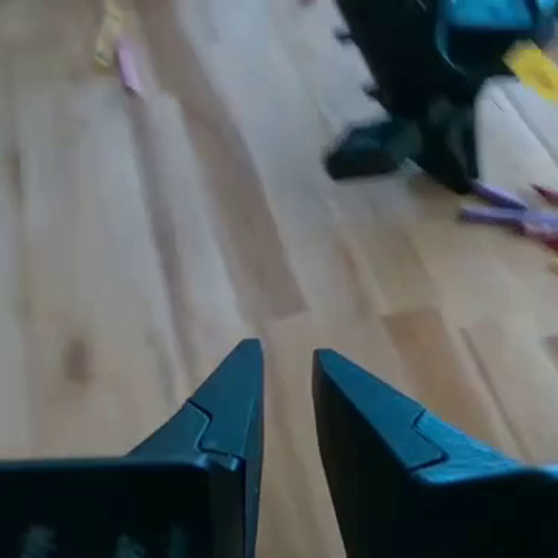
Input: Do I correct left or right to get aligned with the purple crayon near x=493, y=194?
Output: right
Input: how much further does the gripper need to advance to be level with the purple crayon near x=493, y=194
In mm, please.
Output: 270 mm
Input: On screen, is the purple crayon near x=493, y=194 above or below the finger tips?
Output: above
